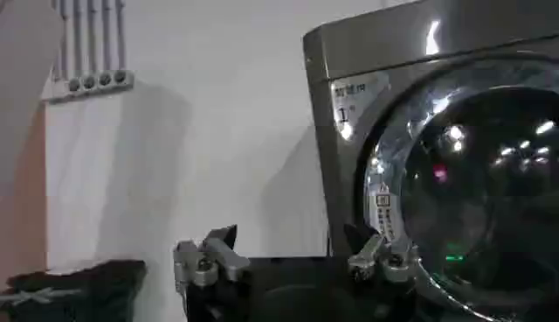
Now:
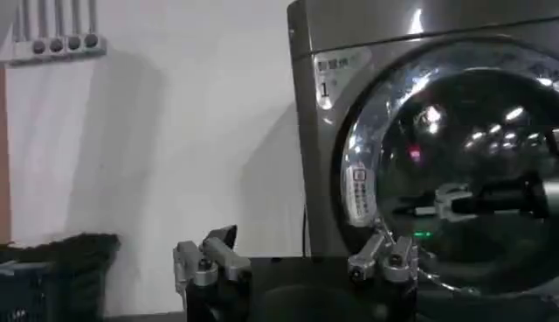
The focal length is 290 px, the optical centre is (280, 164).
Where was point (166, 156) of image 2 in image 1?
[189, 181]
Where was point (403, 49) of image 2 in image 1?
[422, 71]
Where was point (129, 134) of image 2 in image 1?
[155, 161]
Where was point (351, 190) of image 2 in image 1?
[375, 215]
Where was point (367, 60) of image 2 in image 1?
[384, 84]
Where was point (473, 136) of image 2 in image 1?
[502, 154]
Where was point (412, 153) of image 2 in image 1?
[437, 173]
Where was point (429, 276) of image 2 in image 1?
[461, 304]
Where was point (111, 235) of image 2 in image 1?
[138, 261]
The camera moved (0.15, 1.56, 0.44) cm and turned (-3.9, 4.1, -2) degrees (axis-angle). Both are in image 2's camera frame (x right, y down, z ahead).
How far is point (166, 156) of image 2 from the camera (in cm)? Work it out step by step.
In image 1: (189, 181)
Lens distortion: small
Corrected for the turn = (189, 181) rotated by (3.9, -4.1, 2) degrees = (166, 158)
Shift in y = 158 - 156 = 2 px, too small to triangulate
Estimated depth ~ 150.0 cm
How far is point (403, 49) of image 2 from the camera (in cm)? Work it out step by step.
In image 1: (422, 71)
Lens distortion: small
Corrected for the turn = (422, 71) rotated by (3.9, -4.1, 2) degrees = (403, 57)
Shift in y = 57 - 49 = 8 px, too small to triangulate
Estimated depth ~ 61.5 cm
